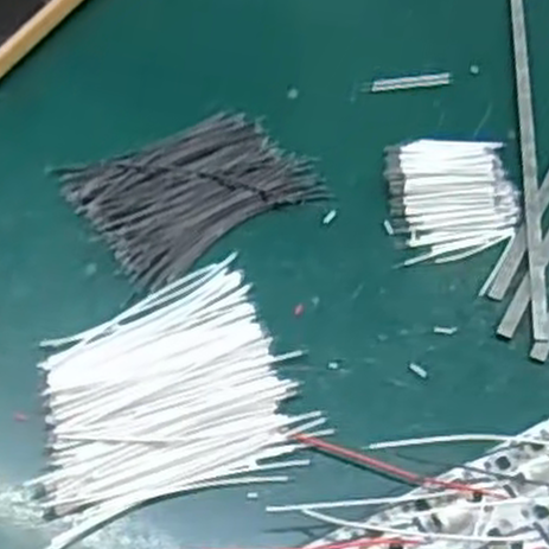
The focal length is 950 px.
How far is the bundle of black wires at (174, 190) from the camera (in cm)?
41.8
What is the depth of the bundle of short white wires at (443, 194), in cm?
42.3
